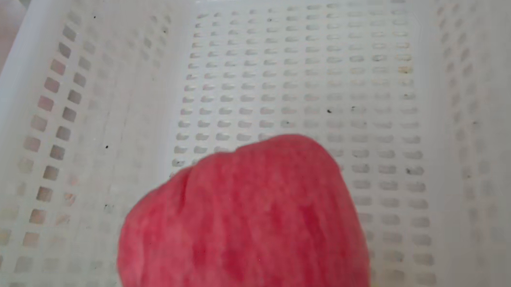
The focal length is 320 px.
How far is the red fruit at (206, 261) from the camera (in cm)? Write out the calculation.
Real span ≈ 5.6 cm
Edges: (117, 261), (369, 261)
Apparent span = 369 − 117 = 252 px
Distance = focal length × real span / apparent span = 320 × 5.6 / 252 = 7.1 cm
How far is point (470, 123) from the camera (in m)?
0.181
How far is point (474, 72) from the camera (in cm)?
18.2
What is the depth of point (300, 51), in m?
0.249
